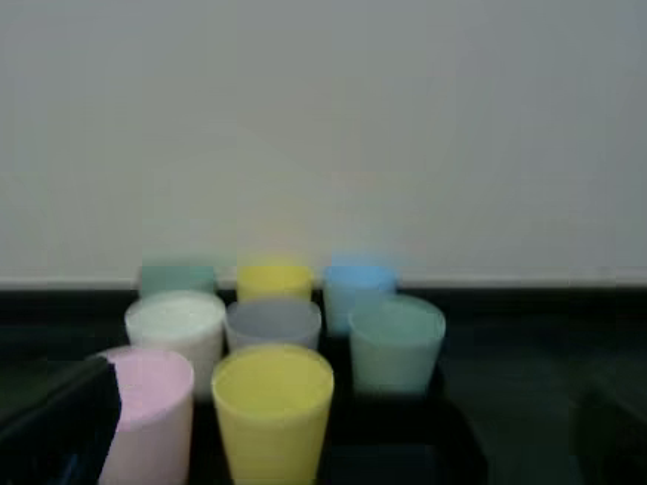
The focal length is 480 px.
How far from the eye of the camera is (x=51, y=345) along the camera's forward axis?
19.32 inches

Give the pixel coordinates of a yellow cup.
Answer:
[273, 416]

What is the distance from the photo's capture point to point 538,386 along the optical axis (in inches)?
17.34

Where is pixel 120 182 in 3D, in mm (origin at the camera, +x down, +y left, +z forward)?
(-59, 201, 474)

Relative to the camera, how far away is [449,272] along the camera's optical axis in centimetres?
53.1

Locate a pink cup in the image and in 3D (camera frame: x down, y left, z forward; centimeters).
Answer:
(148, 420), at (9.8, 9.6, 26.1)

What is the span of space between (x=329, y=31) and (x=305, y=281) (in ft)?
0.76

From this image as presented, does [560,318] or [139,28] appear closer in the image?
[139,28]

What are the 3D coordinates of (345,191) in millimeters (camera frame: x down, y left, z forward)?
(-52, -23, 490)

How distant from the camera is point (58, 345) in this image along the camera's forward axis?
49.1 cm

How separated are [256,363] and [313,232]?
20.6 cm

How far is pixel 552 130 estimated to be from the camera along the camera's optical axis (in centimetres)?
49.7

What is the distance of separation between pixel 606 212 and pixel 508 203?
0.12 m

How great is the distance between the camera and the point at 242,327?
0.39 meters

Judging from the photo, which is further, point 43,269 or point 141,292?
point 43,269

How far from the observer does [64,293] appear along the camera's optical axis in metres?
0.52

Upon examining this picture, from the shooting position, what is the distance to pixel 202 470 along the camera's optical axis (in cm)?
33.9

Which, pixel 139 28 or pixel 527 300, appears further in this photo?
pixel 527 300

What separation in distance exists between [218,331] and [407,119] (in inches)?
10.76
